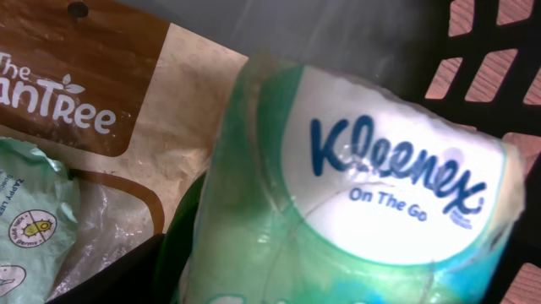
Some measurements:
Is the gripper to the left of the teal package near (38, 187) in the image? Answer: No
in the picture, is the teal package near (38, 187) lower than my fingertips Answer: No
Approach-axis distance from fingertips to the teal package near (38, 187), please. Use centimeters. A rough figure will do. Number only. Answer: 2
